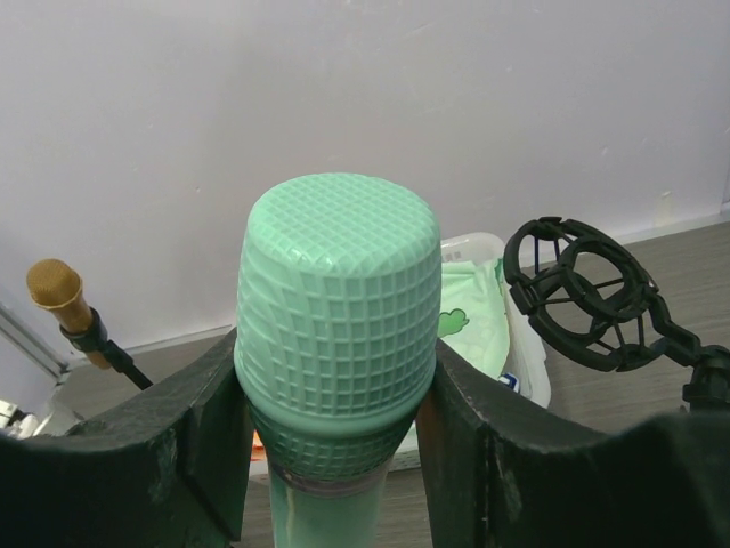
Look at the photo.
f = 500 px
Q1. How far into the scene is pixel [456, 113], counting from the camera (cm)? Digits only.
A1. 58.1

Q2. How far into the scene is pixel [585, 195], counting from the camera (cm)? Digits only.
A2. 63.7

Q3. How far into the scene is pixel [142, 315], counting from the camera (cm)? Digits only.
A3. 84.3

